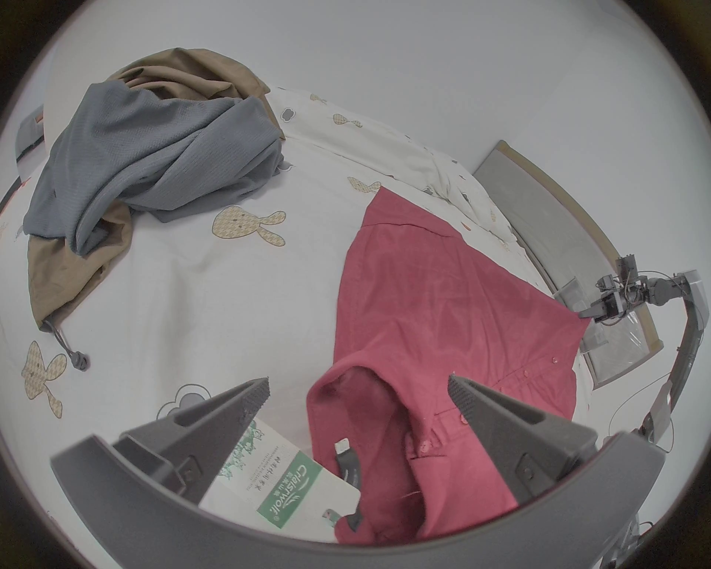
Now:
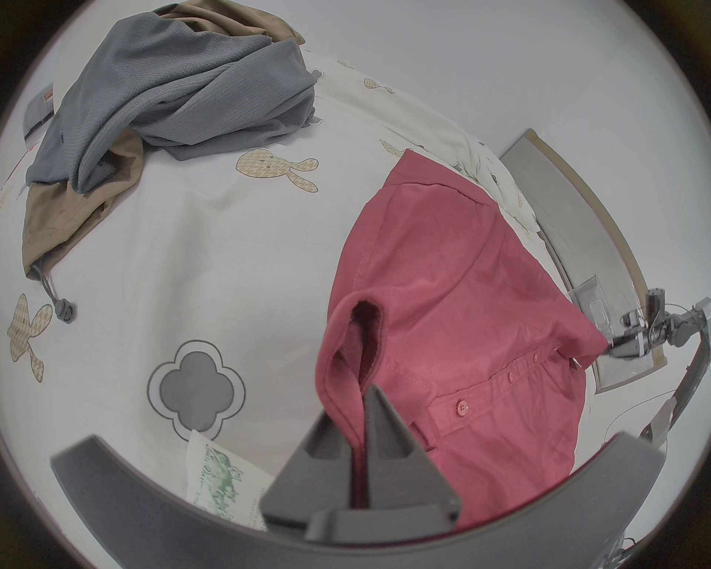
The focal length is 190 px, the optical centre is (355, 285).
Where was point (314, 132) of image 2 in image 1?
[284, 180]
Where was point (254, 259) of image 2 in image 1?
[232, 316]
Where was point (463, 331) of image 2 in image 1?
[420, 360]
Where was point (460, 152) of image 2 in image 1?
[430, 176]
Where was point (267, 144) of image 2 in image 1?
[240, 200]
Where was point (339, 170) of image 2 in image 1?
[305, 219]
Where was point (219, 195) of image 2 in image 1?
[199, 258]
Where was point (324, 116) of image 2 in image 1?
[294, 160]
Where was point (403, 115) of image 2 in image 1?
[371, 147]
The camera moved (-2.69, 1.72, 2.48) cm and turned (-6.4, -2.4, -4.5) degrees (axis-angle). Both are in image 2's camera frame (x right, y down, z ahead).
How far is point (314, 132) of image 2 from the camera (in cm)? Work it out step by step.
Same point in image 1: (284, 180)
Lens distortion: too large to triangulate
Depth ≈ 21.9 cm
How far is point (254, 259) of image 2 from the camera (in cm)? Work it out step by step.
Same point in image 1: (232, 316)
Lens distortion: too large to triangulate
Depth ≈ 10.9 cm
